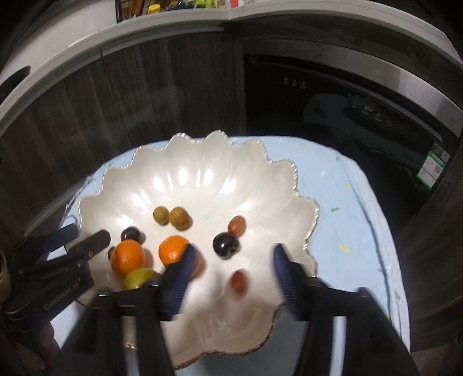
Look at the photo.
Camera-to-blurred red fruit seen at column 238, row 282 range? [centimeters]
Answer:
approx. 16.0 centimeters
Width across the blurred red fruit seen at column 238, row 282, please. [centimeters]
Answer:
approx. 1.8 centimeters
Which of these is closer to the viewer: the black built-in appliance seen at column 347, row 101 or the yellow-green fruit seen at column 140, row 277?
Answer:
the yellow-green fruit
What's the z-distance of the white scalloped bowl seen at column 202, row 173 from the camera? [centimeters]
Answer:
approx. 25.8 centimeters
